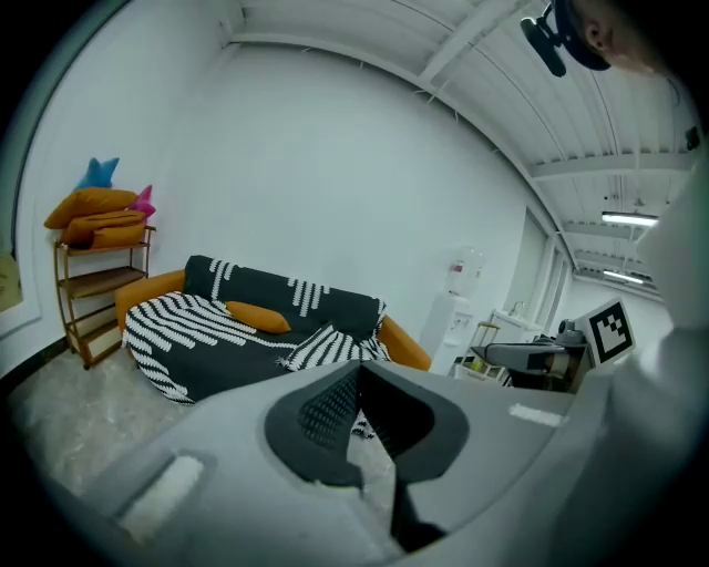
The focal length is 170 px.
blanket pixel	(212, 332)
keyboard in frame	no
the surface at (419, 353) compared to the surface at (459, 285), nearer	the surface at (419, 353)
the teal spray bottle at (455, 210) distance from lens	no teal spray bottle in view
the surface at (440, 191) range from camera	1.338 metres
